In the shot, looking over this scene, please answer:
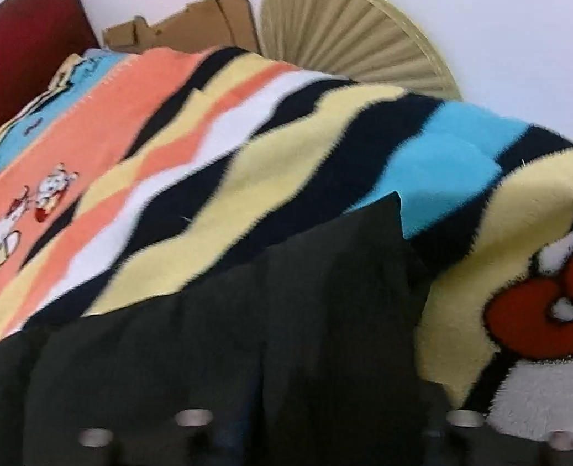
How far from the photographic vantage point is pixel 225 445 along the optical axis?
74mm

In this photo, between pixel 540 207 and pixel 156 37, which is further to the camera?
pixel 156 37

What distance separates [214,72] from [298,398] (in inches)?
12.07

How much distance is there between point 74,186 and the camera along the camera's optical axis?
363 millimetres

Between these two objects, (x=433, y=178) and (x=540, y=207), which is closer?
(x=540, y=207)

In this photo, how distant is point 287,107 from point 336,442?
203mm

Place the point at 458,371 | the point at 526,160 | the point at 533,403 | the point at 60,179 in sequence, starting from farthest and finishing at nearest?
1. the point at 60,179
2. the point at 526,160
3. the point at 458,371
4. the point at 533,403

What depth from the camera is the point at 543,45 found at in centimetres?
16.1

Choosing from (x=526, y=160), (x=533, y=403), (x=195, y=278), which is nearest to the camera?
(x=533, y=403)

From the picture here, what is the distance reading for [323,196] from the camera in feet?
0.572

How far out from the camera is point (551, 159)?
112 millimetres

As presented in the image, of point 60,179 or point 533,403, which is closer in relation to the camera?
point 533,403

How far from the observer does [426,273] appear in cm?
11.9

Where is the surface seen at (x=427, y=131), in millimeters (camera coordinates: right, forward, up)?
(71, 160, 54)

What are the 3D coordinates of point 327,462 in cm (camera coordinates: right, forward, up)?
(1.1, 8.6, -7.0)

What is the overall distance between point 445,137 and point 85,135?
1.751 ft

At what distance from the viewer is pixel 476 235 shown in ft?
0.376

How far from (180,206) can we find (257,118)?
8.1cm

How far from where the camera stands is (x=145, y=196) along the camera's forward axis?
0.784 ft

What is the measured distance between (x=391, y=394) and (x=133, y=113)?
0.460 metres

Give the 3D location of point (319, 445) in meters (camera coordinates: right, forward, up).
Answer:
(0.008, 0.090, -0.065)

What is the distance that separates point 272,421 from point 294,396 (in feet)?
0.038

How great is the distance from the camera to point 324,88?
224 mm
